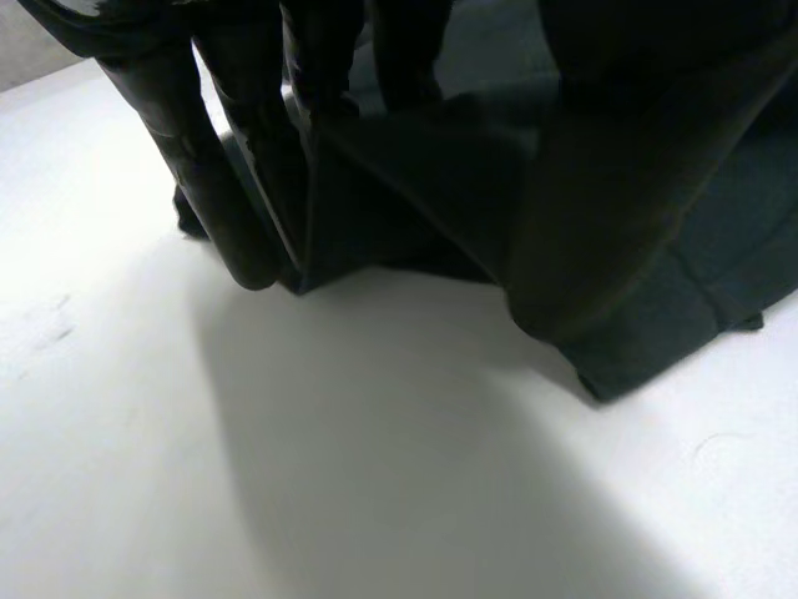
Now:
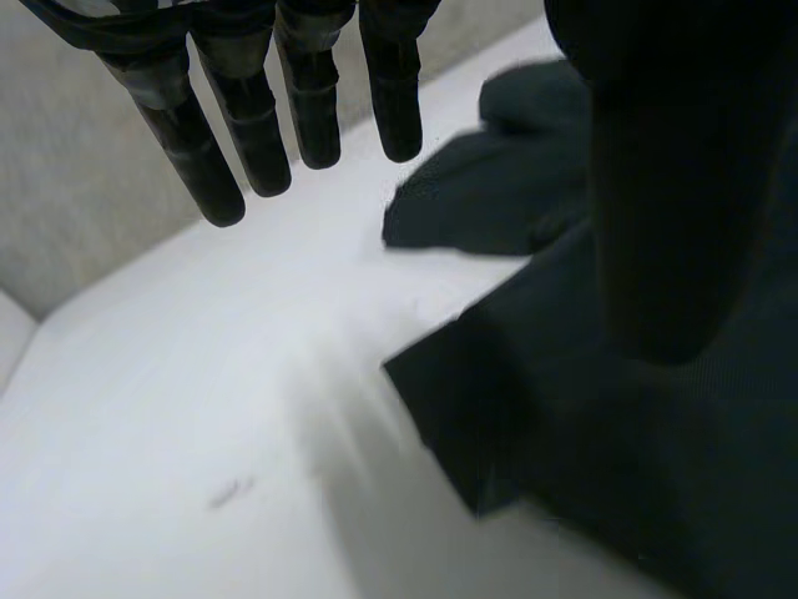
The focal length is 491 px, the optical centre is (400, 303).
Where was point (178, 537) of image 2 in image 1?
out of view
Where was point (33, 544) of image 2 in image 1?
out of view
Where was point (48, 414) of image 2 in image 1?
out of view
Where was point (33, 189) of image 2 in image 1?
out of view
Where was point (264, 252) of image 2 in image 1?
[110, 105]
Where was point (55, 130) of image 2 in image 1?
out of view
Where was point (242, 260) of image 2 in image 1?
[81, 112]
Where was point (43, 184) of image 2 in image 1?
out of view
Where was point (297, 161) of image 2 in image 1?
hidden
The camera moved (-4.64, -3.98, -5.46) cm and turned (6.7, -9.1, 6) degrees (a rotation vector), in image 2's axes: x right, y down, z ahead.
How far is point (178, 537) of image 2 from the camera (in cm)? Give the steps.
Same point in image 1: out of view, so can't triangulate
Depth by eye ≈ 24.8 cm
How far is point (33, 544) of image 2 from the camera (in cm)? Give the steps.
Same point in image 1: out of view, so can't triangulate
Depth by eye ≈ 29.3 cm
